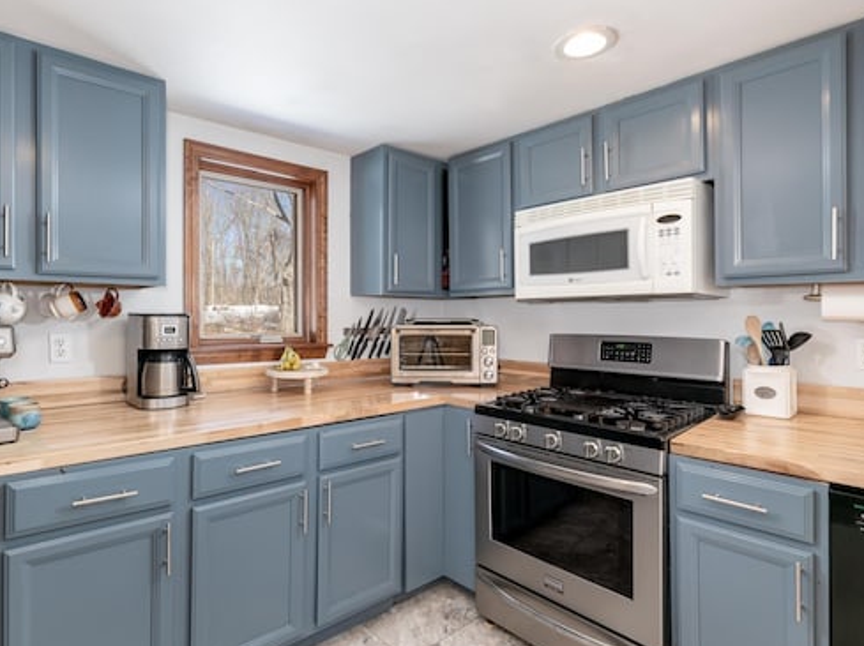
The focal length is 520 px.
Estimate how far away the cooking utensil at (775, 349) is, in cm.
192.9
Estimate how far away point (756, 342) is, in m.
2.027
